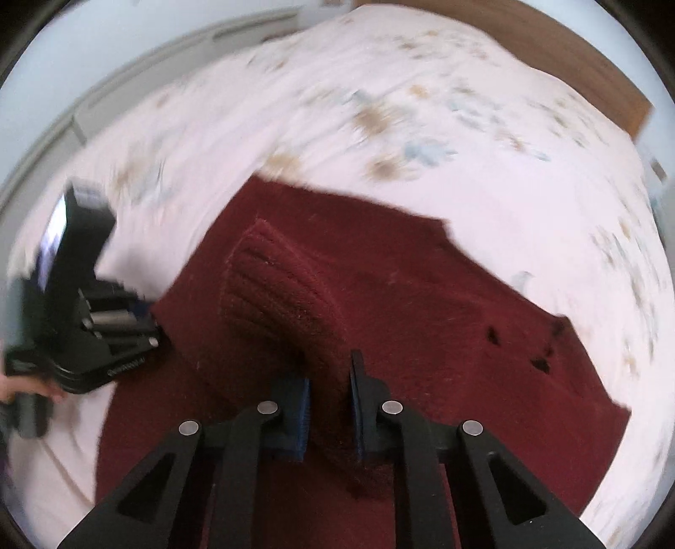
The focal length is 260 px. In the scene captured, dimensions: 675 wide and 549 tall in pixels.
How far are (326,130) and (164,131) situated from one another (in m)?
0.273

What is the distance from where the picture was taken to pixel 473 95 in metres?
0.404

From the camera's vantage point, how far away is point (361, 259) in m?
0.191

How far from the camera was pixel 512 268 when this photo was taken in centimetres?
20.8

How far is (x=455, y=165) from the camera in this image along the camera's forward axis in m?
0.268

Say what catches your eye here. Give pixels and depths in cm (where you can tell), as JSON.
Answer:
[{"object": "wooden headboard", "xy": [591, 55]}, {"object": "sweater", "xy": [422, 296], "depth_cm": 17.8}]

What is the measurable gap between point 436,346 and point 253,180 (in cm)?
20.8

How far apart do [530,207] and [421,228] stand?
19.2 centimetres

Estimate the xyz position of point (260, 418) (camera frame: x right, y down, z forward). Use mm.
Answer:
(-22, 40, 70)

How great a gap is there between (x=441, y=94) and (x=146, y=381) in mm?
626

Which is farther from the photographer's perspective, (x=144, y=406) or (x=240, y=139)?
(x=240, y=139)

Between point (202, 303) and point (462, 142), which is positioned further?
point (462, 142)

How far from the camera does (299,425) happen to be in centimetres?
7.3

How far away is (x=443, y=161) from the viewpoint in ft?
0.886

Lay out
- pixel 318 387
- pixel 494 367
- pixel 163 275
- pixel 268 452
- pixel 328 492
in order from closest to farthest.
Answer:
1. pixel 268 452
2. pixel 318 387
3. pixel 328 492
4. pixel 494 367
5. pixel 163 275

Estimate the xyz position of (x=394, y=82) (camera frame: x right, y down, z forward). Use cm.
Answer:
(12.2, -40.7, 38.5)

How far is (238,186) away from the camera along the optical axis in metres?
0.243

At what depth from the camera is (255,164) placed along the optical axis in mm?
257
